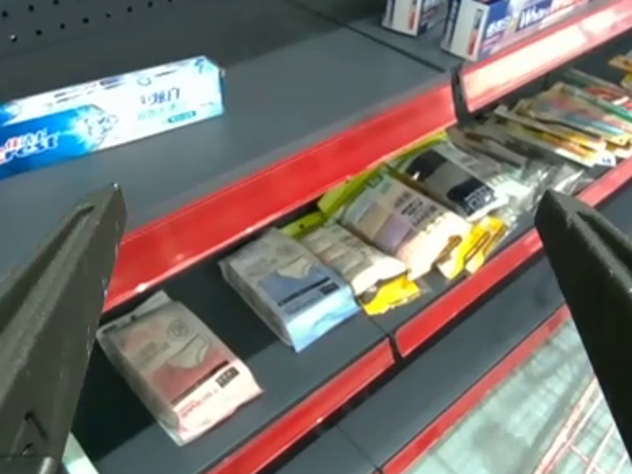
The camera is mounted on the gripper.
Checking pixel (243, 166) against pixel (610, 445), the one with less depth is pixel (243, 166).
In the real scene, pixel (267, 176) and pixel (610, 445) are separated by 120 cm, point to point.
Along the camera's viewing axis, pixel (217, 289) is 86 cm out.
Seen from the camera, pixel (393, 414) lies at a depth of 115 cm.
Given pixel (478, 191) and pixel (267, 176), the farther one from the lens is pixel (478, 191).
